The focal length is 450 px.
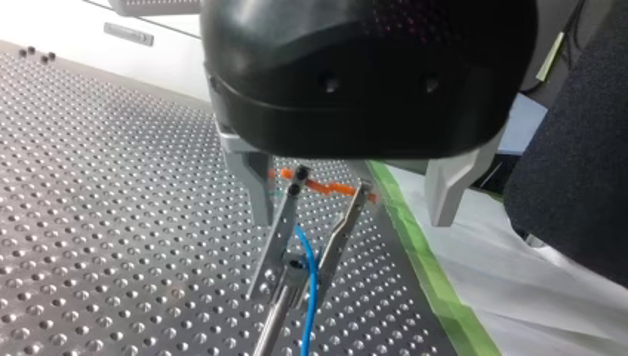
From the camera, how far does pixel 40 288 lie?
0.29 meters

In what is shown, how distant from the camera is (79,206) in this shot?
1.259 feet

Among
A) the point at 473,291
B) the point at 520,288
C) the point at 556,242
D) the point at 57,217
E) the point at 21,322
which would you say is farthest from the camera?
the point at 556,242

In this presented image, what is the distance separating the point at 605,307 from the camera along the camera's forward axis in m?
0.61

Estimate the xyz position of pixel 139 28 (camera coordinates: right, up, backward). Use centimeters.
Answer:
(-42.3, 38.5, -106.6)

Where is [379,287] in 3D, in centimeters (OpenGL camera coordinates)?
(5.9, -9.1, -43.4)

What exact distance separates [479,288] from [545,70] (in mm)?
903

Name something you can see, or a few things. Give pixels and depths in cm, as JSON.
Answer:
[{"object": "post", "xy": [270, 327], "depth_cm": 19.7}]

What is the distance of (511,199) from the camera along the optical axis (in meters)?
0.85

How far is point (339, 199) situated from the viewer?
0.60 metres

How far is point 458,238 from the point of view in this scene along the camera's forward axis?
641mm

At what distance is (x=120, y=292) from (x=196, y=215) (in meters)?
0.14

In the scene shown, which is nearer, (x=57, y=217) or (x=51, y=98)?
(x=57, y=217)

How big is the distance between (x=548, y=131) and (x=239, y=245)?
64.7 centimetres

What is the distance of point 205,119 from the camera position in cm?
69.5

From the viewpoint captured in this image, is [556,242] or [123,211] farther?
[556,242]

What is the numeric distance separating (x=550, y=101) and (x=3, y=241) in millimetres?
1242

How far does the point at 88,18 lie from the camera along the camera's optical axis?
1.04m
